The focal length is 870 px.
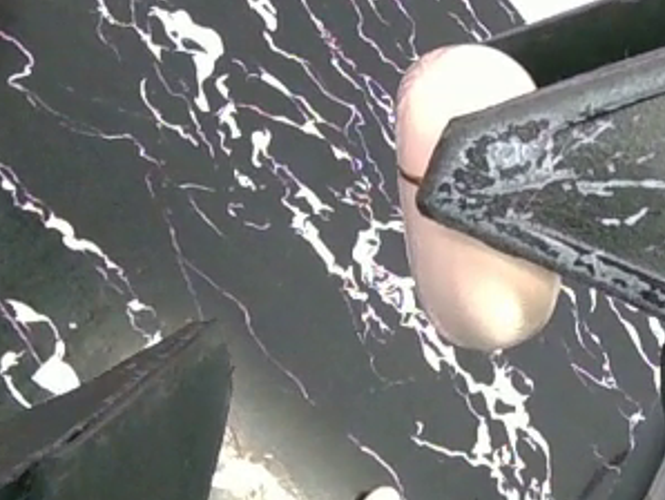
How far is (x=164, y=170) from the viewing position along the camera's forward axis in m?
0.42

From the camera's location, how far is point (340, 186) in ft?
1.56

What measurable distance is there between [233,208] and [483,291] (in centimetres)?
32.0

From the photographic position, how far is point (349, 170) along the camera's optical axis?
1.583 feet

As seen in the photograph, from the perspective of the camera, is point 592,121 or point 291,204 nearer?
point 592,121

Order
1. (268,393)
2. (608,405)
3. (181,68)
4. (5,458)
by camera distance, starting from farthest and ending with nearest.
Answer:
(608,405) > (181,68) > (268,393) > (5,458)

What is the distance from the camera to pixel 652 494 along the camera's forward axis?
534 mm

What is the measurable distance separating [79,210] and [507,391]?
0.25 meters

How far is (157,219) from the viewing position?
1.346 feet

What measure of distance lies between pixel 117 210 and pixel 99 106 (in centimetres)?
5.2

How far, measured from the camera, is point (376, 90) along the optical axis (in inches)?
20.29

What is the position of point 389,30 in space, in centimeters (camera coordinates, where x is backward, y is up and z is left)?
(-54.1, 13.7, -3.6)

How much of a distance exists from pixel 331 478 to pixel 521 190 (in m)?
0.33

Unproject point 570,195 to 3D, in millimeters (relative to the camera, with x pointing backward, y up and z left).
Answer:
(-108, 7, -30)

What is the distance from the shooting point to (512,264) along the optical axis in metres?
0.12

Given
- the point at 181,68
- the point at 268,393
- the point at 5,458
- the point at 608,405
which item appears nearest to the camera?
the point at 5,458

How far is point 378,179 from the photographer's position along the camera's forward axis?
1.611 ft

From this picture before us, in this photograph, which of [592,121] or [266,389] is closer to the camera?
[592,121]

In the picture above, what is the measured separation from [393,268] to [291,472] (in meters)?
0.13

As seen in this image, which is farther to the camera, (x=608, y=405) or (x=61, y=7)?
(x=608, y=405)

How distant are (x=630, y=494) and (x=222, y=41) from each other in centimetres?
36.0

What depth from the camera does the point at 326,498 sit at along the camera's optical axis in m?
0.41

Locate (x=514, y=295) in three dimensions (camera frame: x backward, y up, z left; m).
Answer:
(-0.122, -0.006, -0.026)
